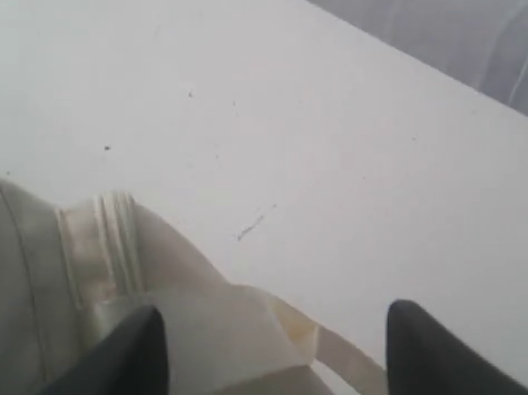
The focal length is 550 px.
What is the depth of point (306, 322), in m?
0.350
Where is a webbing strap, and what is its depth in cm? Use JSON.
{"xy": [357, 363], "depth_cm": 33.3}
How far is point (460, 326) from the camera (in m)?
0.353
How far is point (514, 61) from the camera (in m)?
0.539
